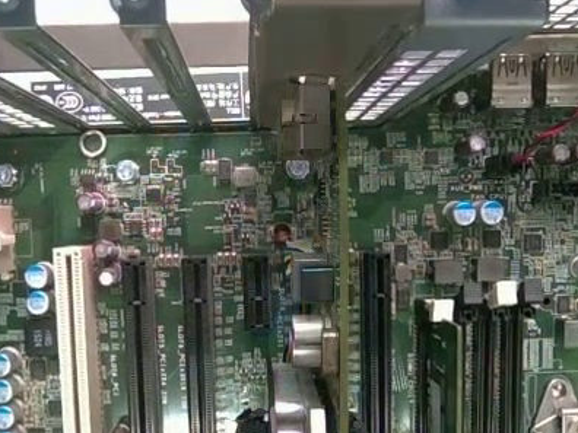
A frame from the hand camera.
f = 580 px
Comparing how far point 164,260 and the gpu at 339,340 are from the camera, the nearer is the gpu at 339,340.
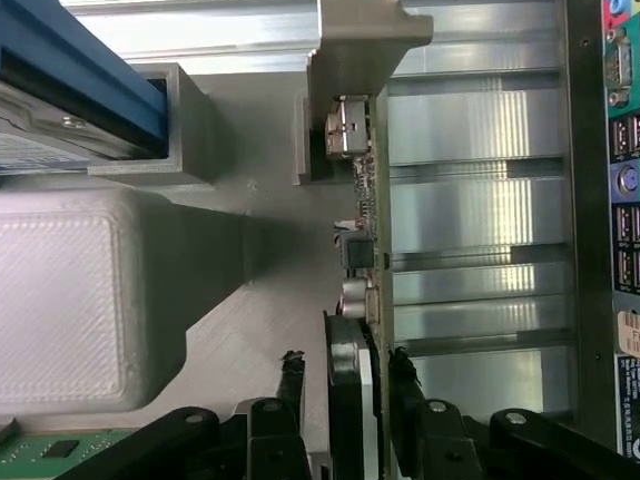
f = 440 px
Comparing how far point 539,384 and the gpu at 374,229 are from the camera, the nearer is the gpu at 374,229.
